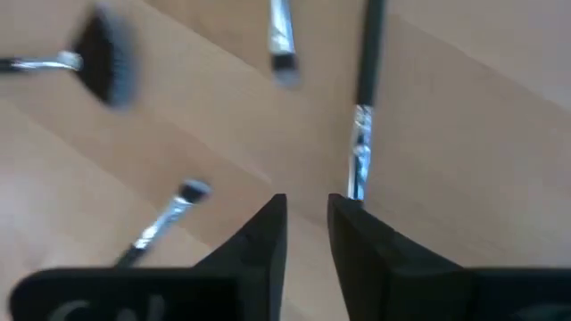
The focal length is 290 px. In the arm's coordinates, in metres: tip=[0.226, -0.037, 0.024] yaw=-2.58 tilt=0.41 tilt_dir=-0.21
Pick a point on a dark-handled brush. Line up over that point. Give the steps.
Dark-handled brush: pixel (98, 58)
Where the gripper would land: (325, 196)
Error right in the image ≈ -0.121 m
Error up in the image ≈ 0.069 m
Image right, in the arm's axes = (cos(yaw), sin(yaw)) = (cos(-2.58), sin(-2.58)) = (-0.846, -0.533)
Image up, in the arm's axes = (-sin(yaw), cos(yaw)) = (0.533, -0.846)
Move = error right × image right + error up × image up = -0.121 × (-0.846, -0.533) + 0.069 × (0.533, -0.846) = (0.139, 0.006) m
Goal = tip + move = (0.226, -0.037) + (0.139, 0.006) = (0.365, -0.031) m
Length of the move = √(0.139² + 0.006²) = 0.139 m
Lined up before moving (within 0.02 m)? 0.139 ≥ 0.02, so no
